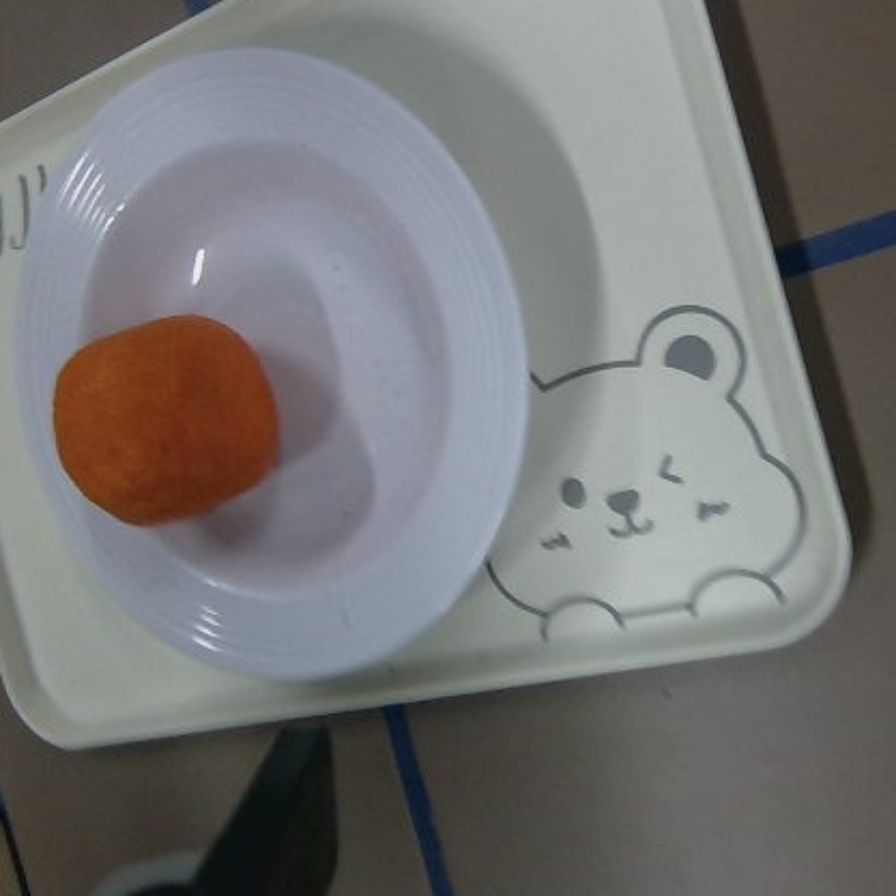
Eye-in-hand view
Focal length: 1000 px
distance from fingertips to the plate near (254, 188) ... 27 cm
tool-frame planar TCP move to the tray near (521, 3) ... 2 cm to the left / 16 cm up
end effector to the tray near (521, 3) axial ... 18 cm
